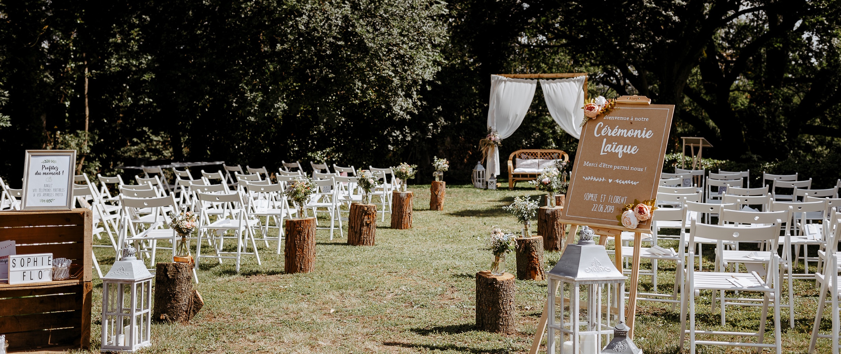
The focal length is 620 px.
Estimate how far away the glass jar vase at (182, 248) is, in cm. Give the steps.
Edge pixels: (182, 234), (182, 262)
True size ≈ 22.3 cm
Size in the image = 262 − 234 = 28 px
Depth = focal length × true size ÷ size in the image = 620 × 22.3 ÷ 28 = 493.8 cm
